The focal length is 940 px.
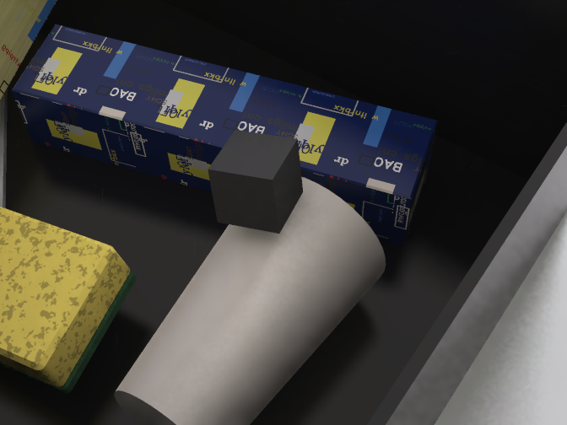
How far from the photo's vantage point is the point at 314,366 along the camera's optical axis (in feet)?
1.31

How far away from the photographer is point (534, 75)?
0.40m

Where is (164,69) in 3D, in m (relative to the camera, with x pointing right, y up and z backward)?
(-0.056, 0.067, -0.442)

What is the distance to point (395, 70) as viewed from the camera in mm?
450

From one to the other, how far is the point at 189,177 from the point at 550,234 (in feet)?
0.55

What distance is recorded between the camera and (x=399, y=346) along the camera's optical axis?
0.41 meters

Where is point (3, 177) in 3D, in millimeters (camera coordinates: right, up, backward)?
(-135, 17, -453)

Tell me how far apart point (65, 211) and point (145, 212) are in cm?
3.9

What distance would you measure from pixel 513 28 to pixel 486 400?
0.509 feet

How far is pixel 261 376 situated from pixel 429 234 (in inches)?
4.96

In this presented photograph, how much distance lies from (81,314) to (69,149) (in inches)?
4.82

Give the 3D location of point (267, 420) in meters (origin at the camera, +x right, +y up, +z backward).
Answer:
(-0.007, -0.086, -0.388)

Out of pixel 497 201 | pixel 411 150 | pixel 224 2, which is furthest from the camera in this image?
pixel 224 2

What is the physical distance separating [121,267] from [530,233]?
16.2 cm

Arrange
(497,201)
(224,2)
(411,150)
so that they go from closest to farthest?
(411,150) → (497,201) → (224,2)

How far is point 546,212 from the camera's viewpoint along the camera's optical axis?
0.36 m

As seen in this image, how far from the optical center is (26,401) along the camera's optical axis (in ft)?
1.29

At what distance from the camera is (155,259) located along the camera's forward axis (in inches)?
17.00

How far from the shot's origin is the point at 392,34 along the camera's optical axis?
17.02 inches

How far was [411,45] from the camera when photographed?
0.43m

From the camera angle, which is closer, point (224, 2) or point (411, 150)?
point (411, 150)
